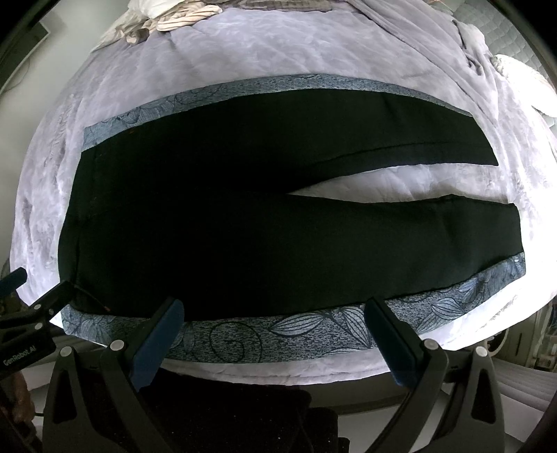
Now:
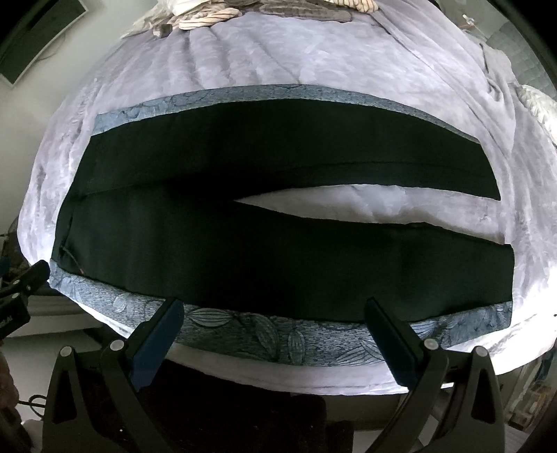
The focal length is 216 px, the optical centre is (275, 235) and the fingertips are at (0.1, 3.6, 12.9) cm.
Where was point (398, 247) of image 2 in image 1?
[441, 218]
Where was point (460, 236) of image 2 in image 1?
[479, 202]
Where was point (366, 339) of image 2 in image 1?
[435, 304]
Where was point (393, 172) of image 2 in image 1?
[418, 152]
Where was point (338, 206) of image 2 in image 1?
[384, 189]
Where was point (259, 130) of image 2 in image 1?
[290, 121]
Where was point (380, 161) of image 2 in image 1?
[406, 144]
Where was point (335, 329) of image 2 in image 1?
[414, 302]
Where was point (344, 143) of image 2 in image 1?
[372, 129]
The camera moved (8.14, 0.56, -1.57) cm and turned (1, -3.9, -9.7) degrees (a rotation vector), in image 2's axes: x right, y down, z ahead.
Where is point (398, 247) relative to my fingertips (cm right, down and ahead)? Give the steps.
Same point in image 1: (441, 218)
Lens distortion: too large to triangulate
Depth ≈ 19.8 cm
Right of the camera ≈ 12.8 cm
Down from the camera ≈ 1.2 cm
From the fingertips = (right, down, depth) - fingertips = (12.8, 1.2, 19.8) - (0.1, 3.6, 12.9) = (12.7, -2.4, 6.9) cm
Between the fingers? no
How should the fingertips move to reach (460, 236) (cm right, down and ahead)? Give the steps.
Same point in image 1: (479, 202)
Lens distortion: too large to triangulate
Depth ≈ 19.7 cm
Right of the camera ≈ 23.4 cm
Down from the camera ≈ 0.1 cm
From the fingertips = (right, down, depth) - fingertips = (23.4, 0.1, 19.7) - (0.1, 3.6, 12.9) = (23.3, -3.5, 6.8) cm
Between the fingers? no
